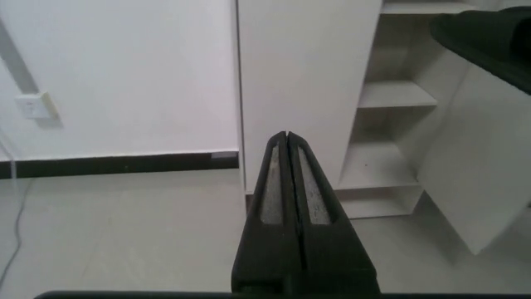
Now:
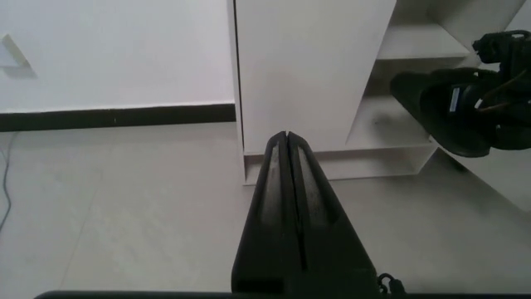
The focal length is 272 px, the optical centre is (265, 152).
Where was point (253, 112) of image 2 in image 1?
[255, 153]
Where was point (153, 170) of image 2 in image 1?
[160, 212]
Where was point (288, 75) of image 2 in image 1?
[285, 121]
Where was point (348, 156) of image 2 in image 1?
[344, 197]
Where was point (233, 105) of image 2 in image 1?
[237, 152]
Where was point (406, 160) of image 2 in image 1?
[399, 201]
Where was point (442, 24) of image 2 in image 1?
[414, 80]
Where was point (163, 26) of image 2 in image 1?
[178, 85]
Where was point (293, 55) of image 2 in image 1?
[289, 104]
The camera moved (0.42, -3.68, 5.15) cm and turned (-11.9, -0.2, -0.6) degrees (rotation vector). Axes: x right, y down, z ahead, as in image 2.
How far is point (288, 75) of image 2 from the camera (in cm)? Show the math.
Match in image 1: (285, 121)
Lens distortion: small
Without the rotation = (285, 121) rotated by (11.9, 0.2, 0.6) degrees = (288, 62)
Parallax in y = 62 - 75 = -13 px
Pixels from centre = 62 - 152 = -90 px
Depth = (focal length × move down - pixels from centre × move ahead) / parallax = (272 × (-3.68) - (-90) × 5.15) / (-13) = (-1000.96 - (-463.5)) / (-13) = -537.46 / (-13) = 41.3 cm
